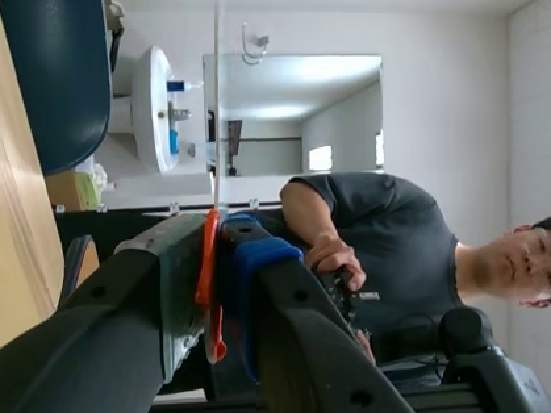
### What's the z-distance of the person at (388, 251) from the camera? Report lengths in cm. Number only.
112.8

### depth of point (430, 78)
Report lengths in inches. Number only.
107.6

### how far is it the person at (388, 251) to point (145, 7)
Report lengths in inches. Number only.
78.8

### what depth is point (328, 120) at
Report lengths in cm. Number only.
289.6

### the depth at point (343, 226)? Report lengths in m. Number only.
1.145

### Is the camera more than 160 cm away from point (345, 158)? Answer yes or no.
yes

